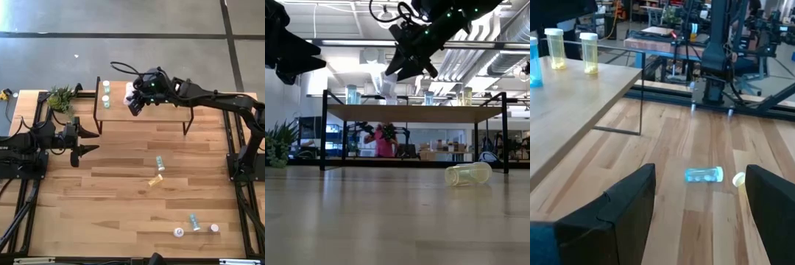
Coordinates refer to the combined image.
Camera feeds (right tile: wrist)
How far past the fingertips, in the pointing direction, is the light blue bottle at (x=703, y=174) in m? 0.27
